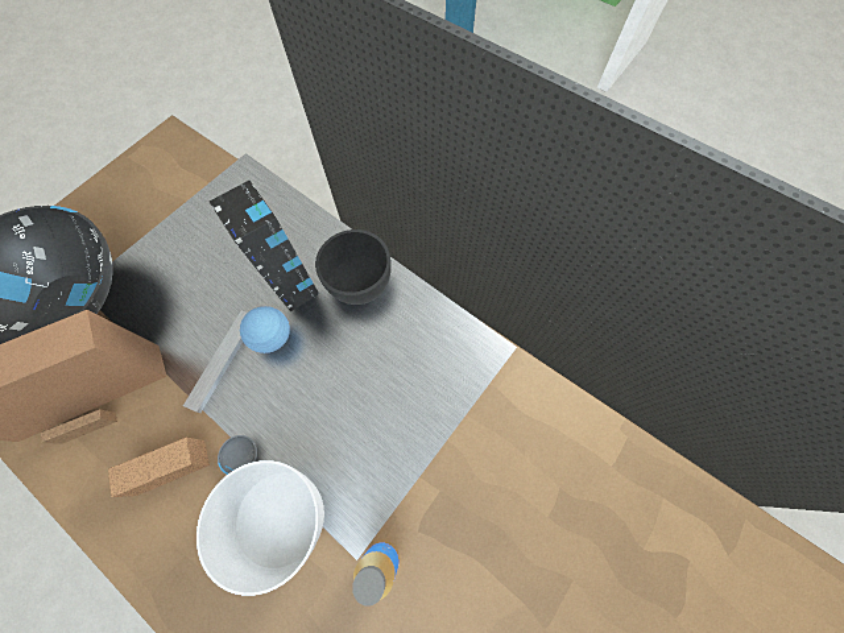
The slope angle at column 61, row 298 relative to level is 0°.
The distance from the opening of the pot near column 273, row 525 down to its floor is 2.8in.
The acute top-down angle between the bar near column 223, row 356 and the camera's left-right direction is 68°.
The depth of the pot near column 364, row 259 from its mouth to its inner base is 2.1in.
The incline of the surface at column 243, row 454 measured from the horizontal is 0°.
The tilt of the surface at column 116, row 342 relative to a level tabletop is 90°.
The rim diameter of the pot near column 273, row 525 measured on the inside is 5.0in.
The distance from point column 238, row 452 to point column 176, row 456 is 2.8in.
